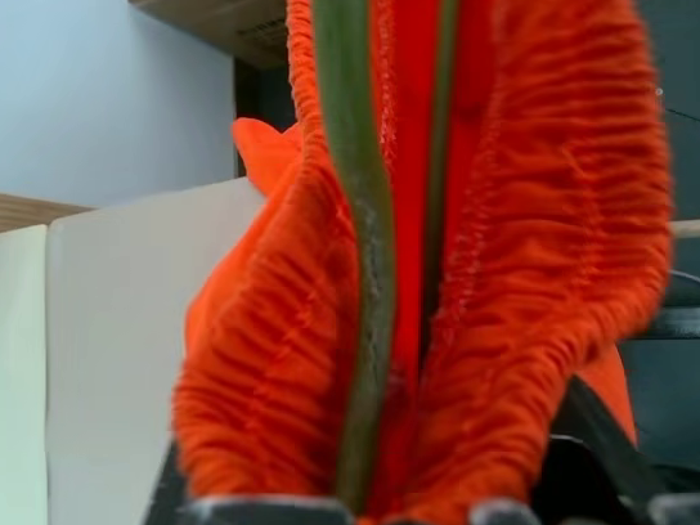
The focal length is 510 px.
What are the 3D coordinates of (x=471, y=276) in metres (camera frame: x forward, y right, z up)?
(0.072, 0.017, -0.002)

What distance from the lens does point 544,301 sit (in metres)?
0.07

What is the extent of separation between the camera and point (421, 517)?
7.1cm

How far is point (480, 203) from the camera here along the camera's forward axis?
7.4 cm

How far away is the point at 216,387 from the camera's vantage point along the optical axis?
66 millimetres

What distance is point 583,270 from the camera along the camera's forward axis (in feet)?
0.23

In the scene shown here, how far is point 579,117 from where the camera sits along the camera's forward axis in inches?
2.83

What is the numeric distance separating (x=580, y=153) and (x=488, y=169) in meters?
0.01

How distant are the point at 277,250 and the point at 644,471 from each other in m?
0.06

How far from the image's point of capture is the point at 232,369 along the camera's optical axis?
0.07 metres

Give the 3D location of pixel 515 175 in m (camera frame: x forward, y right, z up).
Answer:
(0.072, 0.023, 0.012)

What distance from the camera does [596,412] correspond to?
0.07 metres

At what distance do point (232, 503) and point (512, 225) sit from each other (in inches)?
2.03
